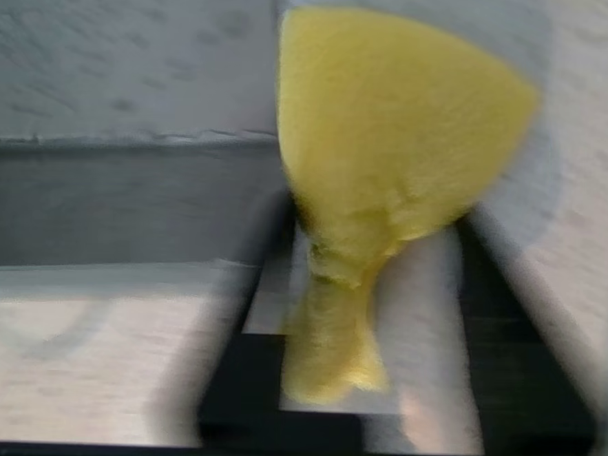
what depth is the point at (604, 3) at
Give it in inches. 4.1
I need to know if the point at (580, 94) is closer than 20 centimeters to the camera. Yes
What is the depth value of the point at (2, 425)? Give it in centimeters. 15.6
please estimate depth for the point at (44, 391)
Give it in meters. 0.155
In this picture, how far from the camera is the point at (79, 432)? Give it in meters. 0.156
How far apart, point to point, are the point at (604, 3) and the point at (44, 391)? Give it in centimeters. 20.3
